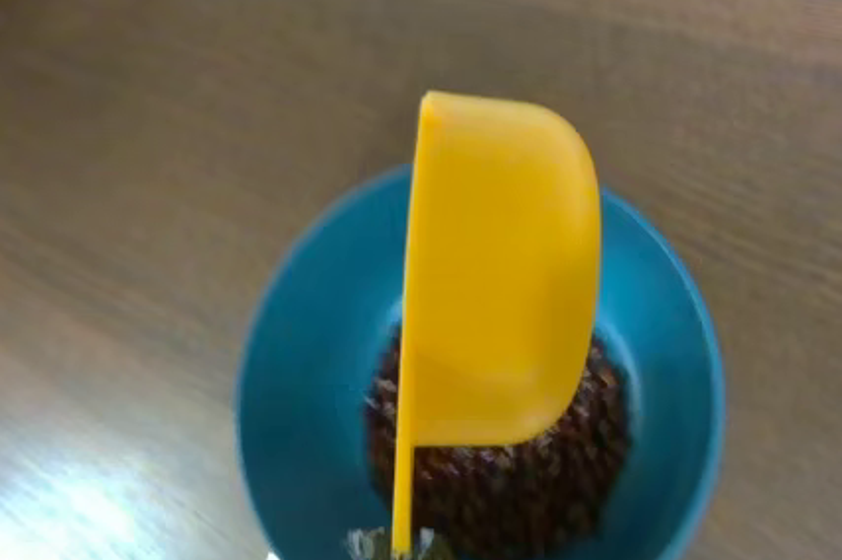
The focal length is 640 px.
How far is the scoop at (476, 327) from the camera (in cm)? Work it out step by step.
Actual span ≈ 3.2 cm
Endpoints: (405, 324), (591, 333)
Apparent span = √((591 − 405)² + (333 − 324)²) = 186 px
Depth = focal length × actual span ÷ apparent span = 640 × 3.2 ÷ 186 = 11.0 cm
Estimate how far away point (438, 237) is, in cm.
10.2
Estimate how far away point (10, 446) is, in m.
0.425
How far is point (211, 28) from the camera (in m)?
0.442
